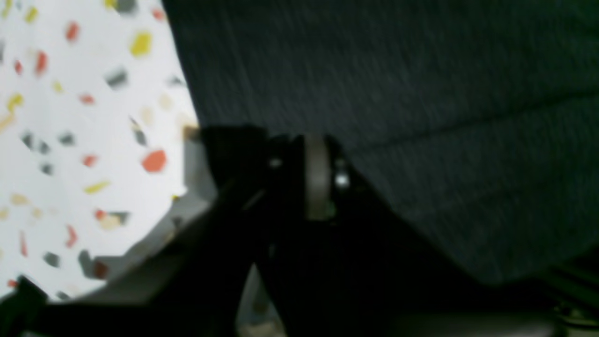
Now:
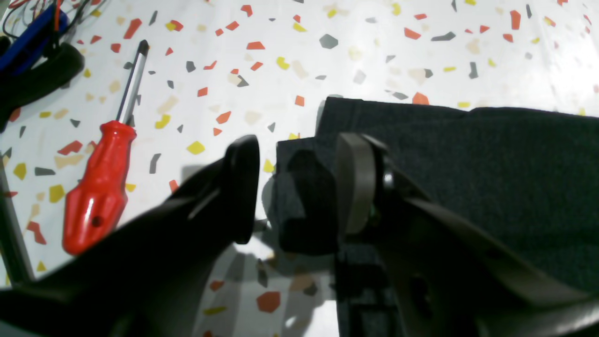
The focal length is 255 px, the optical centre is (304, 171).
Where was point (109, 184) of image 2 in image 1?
out of view
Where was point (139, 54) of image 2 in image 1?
out of view
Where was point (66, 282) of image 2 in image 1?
on the gripper
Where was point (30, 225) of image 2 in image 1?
out of view
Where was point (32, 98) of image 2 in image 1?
out of view
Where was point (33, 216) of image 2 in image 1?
out of view
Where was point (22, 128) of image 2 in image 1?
out of view
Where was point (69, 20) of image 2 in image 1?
out of view
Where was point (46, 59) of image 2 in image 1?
out of view
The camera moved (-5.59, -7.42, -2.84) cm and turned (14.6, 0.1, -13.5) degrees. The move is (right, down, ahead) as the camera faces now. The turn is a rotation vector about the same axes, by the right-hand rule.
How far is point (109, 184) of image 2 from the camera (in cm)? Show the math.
Match in image 1: out of view, so can't triangulate
Estimated depth ~ 15.5 cm
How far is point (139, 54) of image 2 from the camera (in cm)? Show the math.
Match in image 1: out of view, so can't triangulate
Estimated depth ~ 18.9 cm
